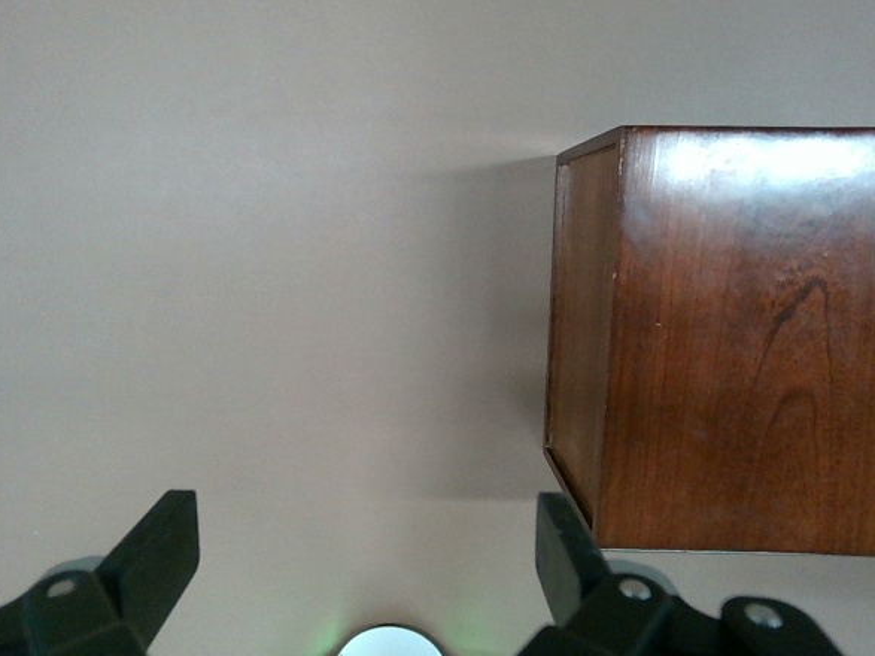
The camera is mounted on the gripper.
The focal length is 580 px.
left or right the block at <711, 361>: Right
the block at <711, 361> distance from lens: 18 inches
